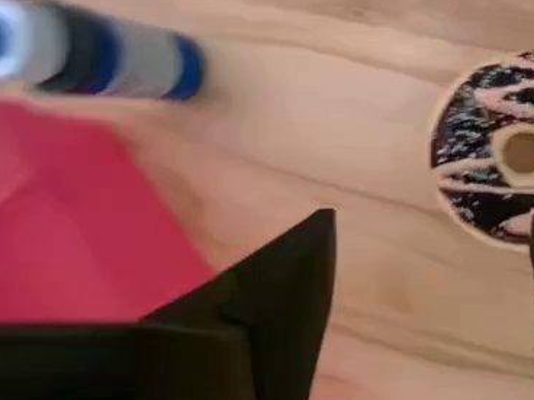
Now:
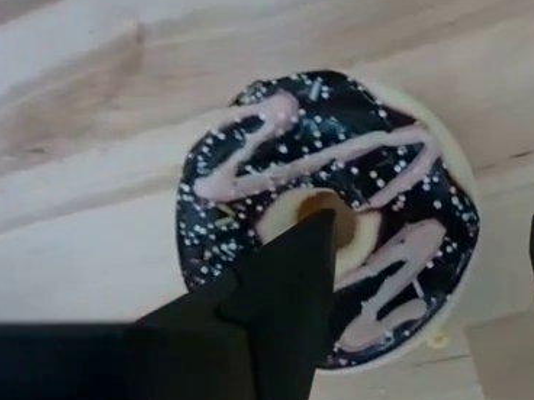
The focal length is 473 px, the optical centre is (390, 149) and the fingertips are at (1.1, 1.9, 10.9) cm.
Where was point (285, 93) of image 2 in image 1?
out of view
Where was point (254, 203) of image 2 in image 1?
[503, 118]
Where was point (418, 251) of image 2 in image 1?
out of view
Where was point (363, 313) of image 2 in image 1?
[529, 214]
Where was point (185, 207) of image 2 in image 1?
[462, 99]
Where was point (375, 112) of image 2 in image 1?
out of view
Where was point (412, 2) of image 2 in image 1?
out of view
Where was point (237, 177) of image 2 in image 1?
[503, 99]
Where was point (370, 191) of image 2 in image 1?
out of view
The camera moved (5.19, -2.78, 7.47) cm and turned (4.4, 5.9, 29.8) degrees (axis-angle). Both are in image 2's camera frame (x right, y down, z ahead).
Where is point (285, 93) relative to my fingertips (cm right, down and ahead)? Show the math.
Match in image 1: out of view, so can't triangulate
Estimated depth ≈ 11.5 cm
Right of the camera = (x - centre x) · depth / focal length = (285 - 390) · 11.5 / 473 = -2.6 cm
Down from the camera = (y - centre y) · depth / focal length = (93 - 149) · 11.5 / 473 = -1.4 cm
Offset = (right, down, depth) - fingertips = (-2.6, -1.4, 11.5) - (1.1, 1.9, 10.9) = (-3.7, -3.3, 0.6) cm
Is that point where the fingertips would close? no
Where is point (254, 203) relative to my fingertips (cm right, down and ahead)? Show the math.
Match in image 1: (503, 118)
Lens distortion: small
With the camera's turn undone = (503, 118) rotated by (-4.4, -5.9, -29.8) degrees = (434, 114)
Disparity in x = 434 - 254 = 180 px
Pixels from centre = 434 - 390 = 44 px
Depth = (focal length · move right - pixels from centre · move ahead) / disparity = (473 · 5.19 - 44 · 7.47) / 180 = (2454.87 - 328.68) / 180 = 2126.19 / 180 = 11.8 cm
Right of the camera = (x - centre x) · depth / focal length = (254 - 390) · 11.8 / 473 = -3.4 cm
Down from the camera = (y - centre y) · depth / focal length = (203 - 149) · 11.8 / 473 = 1.3 cm
Offset = (right, down, depth) - fingertips = (-3.4, 1.3, 11.8) - (1.1, 1.9, 10.9) = (-4.5, -0.6, 0.9) cm
Is that point where the fingertips would close? maybe
